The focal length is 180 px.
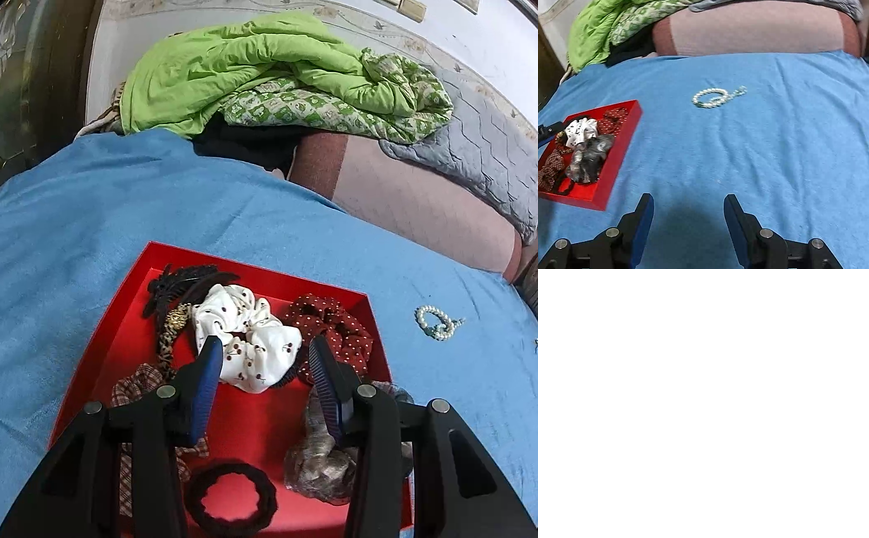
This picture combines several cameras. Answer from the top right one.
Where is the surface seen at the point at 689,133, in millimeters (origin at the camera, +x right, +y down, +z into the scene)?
(-24, -2, 307)

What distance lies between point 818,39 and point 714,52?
0.379 m

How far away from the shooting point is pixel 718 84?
0.405 meters

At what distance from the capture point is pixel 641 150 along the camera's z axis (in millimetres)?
296

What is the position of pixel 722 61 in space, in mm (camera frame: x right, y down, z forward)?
(57, -217, 502)

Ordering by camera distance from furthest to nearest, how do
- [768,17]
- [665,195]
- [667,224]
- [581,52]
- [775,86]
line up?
[581,52], [768,17], [775,86], [665,195], [667,224]

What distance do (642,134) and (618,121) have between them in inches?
2.16

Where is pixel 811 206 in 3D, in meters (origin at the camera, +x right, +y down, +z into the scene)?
(0.134, 0.082, 0.177)

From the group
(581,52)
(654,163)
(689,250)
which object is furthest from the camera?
(581,52)

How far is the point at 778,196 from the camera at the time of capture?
7.74 inches

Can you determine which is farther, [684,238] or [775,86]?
[775,86]

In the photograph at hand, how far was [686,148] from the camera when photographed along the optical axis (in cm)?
28.3

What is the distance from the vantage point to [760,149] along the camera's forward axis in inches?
10.02

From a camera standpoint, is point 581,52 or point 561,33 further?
point 561,33

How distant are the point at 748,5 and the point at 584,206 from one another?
2.277 ft

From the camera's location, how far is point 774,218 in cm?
17.8

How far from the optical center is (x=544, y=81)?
2.721 feet

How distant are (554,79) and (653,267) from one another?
53.43 inches

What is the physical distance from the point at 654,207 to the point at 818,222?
0.680 feet

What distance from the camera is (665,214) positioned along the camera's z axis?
0.205 m

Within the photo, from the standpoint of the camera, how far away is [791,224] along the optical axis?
168 millimetres

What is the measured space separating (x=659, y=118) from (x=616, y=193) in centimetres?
17.4

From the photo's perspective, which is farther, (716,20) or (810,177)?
(716,20)
